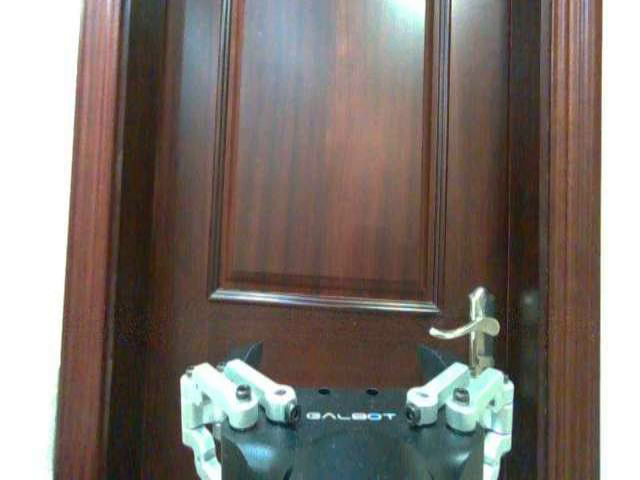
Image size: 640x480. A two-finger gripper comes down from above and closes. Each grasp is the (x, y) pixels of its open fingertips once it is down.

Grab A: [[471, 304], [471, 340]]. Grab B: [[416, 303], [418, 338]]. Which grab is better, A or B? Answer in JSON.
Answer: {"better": "A", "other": "slips"}

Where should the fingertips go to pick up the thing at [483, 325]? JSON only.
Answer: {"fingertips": [[458, 314], [459, 340]]}

